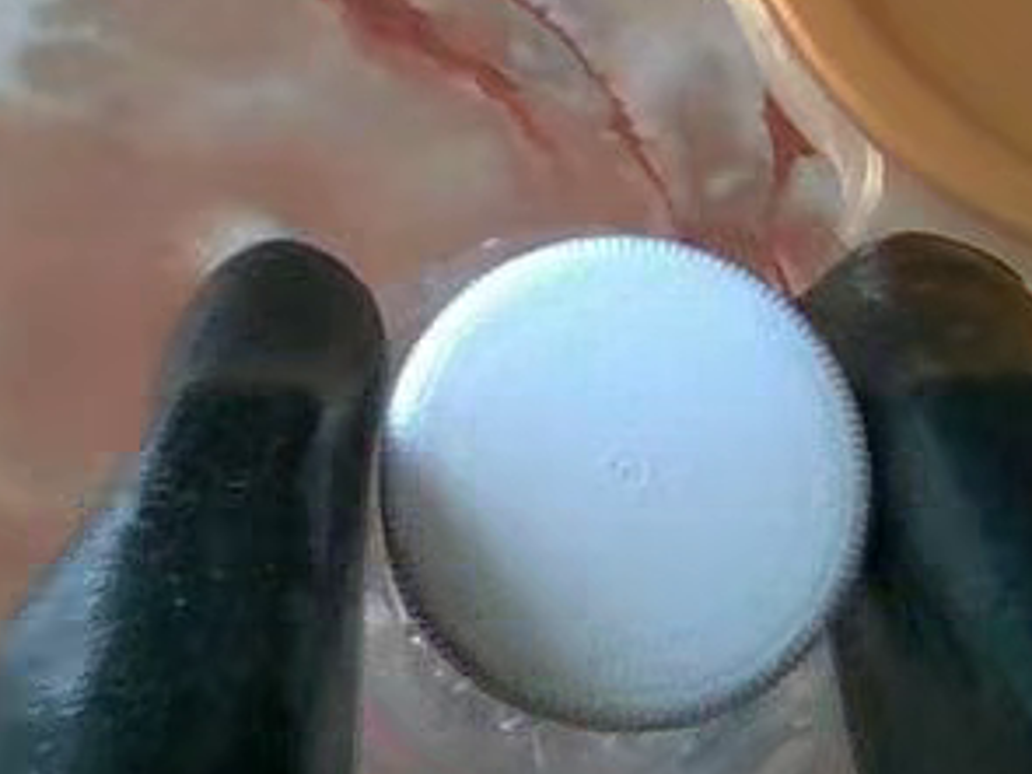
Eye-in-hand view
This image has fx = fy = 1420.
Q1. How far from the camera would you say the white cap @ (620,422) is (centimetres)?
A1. 8.4

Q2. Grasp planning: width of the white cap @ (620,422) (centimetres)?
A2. 2.8

